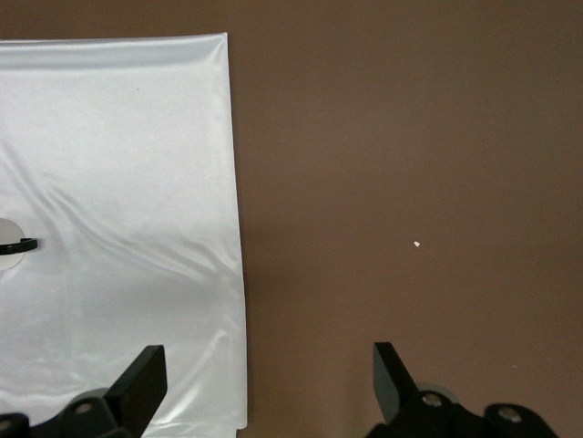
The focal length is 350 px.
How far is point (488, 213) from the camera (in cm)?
59.5
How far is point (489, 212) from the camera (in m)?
0.595
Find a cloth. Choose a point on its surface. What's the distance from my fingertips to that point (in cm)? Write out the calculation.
Where the fingertips would meet: pixel (270, 349), depth ≈ 16.4 cm
Cloth: pixel (118, 169), depth ≈ 57.8 cm
Ahead = object depth - fingertip depth = 57.8 - 16.4 = 41.4 cm
Right of the fingertips ≈ -27.7 cm
Down from the fingertips ≈ -14.4 cm
Total distance = √(ahead² + right² + down²) = √(41.4² + (-27.7)² + (-14.4)²) = 51.9 cm
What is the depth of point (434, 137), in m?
0.578
